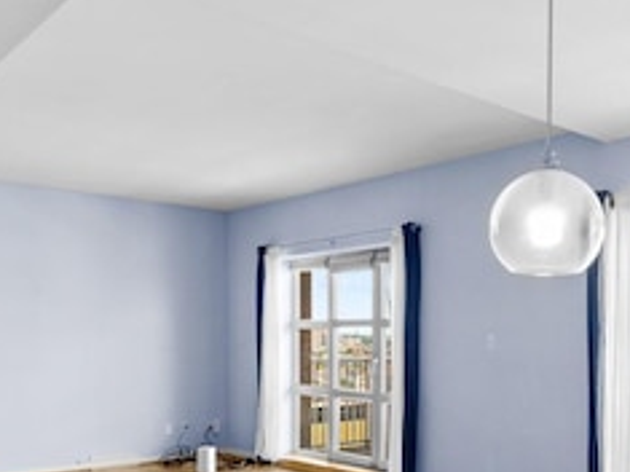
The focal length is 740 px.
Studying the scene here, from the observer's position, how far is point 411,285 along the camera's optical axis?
640 cm

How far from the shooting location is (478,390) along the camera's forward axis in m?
5.76

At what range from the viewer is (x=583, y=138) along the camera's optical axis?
525 cm

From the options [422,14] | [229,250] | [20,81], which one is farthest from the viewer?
[229,250]

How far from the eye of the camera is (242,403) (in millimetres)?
8529

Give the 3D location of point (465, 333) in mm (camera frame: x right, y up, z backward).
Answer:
(1256, -816, -5965)

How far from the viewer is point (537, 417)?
5265 millimetres

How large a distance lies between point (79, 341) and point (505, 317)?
4438 mm

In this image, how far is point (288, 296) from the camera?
8277 mm

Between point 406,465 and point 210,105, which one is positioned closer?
point 210,105

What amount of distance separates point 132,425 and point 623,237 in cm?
553

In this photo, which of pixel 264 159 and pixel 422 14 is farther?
pixel 264 159

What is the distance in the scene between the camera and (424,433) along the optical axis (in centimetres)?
620

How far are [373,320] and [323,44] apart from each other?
156 inches

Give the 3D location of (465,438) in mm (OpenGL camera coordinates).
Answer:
(1241, -1661, -5817)

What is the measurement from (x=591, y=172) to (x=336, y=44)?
98.6 inches

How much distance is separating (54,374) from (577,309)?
516cm

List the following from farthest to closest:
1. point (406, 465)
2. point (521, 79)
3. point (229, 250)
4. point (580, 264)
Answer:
1. point (229, 250)
2. point (406, 465)
3. point (521, 79)
4. point (580, 264)

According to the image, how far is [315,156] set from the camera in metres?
6.22

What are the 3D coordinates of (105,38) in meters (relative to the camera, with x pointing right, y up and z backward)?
(-0.96, 0.91, -3.89)

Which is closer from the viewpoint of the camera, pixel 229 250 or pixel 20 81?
pixel 20 81

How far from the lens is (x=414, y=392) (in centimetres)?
622

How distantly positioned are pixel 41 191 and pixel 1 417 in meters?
2.20
